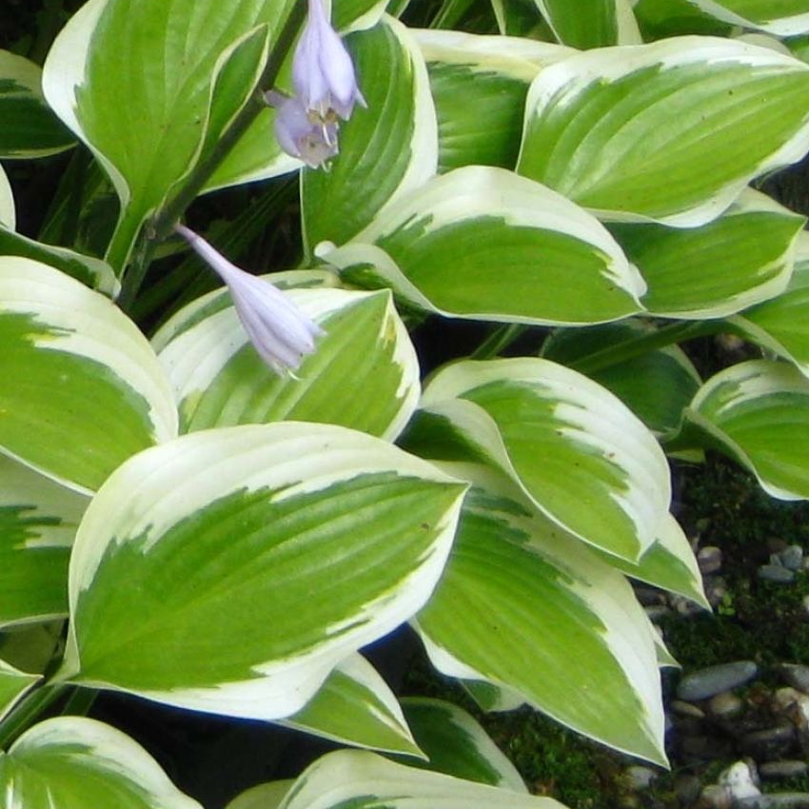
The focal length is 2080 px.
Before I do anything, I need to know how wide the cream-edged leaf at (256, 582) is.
8.4cm
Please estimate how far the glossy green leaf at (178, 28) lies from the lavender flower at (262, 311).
14.8cm
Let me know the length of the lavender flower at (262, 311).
5.1cm
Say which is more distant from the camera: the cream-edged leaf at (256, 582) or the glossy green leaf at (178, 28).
the glossy green leaf
